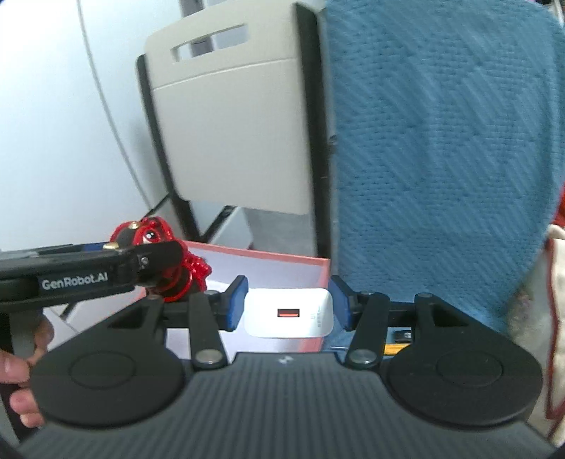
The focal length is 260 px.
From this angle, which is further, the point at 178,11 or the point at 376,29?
the point at 178,11

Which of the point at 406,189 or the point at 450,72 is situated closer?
the point at 450,72

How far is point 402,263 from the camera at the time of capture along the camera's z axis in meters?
0.403

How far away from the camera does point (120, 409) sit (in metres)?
0.034

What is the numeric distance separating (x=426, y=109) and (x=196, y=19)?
0.355 metres

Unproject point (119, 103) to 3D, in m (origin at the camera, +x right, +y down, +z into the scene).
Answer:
(-0.380, -0.261, 0.466)

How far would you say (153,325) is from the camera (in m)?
0.066

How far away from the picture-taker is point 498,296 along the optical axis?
14.09 inches

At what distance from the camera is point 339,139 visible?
12.91 inches

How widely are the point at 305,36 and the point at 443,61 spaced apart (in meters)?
0.168

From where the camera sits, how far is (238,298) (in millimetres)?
110

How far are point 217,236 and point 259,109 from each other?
0.616 metres

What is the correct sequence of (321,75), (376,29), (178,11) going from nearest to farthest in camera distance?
(376,29)
(321,75)
(178,11)

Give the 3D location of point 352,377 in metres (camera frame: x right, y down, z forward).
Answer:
(0.015, 0.036, 0.049)

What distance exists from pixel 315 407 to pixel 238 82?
38.5 centimetres

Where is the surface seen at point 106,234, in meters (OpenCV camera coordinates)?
(-0.410, 0.036, 0.497)

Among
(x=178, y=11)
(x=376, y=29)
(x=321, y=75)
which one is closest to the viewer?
(x=376, y=29)

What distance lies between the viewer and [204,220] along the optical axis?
0.819 m

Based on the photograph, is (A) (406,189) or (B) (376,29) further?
(A) (406,189)

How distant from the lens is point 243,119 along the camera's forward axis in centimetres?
37.7

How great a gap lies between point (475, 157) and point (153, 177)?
684 mm

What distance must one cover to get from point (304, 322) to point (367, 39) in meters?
0.293

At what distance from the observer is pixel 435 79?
23.9cm
